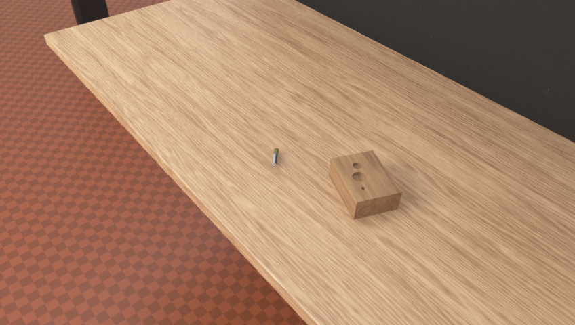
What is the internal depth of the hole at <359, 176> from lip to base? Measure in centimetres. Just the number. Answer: 0.8
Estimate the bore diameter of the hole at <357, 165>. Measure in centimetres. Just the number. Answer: 1.7
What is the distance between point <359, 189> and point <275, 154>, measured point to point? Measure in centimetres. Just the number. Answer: 18.6
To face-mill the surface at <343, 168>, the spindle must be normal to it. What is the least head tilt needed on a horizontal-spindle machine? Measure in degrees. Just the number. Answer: 90
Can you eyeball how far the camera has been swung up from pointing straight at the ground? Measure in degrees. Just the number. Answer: 48
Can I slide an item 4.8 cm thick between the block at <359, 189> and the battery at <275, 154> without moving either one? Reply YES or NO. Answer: YES.
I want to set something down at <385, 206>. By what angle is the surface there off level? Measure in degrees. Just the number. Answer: 90
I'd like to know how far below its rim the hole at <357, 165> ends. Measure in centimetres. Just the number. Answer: 0.7
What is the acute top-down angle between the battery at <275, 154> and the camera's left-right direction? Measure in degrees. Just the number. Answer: 86
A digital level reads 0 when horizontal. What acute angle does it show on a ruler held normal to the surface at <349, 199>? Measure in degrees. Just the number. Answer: 0
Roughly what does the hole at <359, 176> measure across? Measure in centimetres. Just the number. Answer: 2.4
